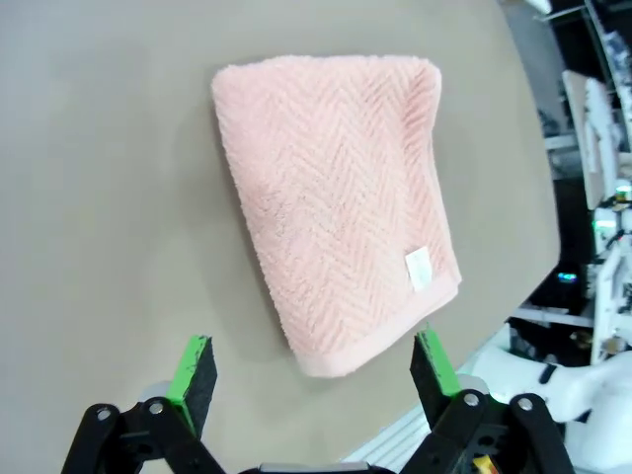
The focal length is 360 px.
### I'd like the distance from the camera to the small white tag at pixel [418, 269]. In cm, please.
32.1 cm

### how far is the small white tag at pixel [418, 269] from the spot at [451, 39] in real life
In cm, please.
38.0 cm

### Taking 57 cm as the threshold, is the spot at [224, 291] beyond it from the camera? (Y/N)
N

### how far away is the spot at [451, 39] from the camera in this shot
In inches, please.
18.1 in

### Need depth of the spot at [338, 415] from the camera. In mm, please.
342 mm

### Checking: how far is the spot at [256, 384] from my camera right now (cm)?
29.5 cm

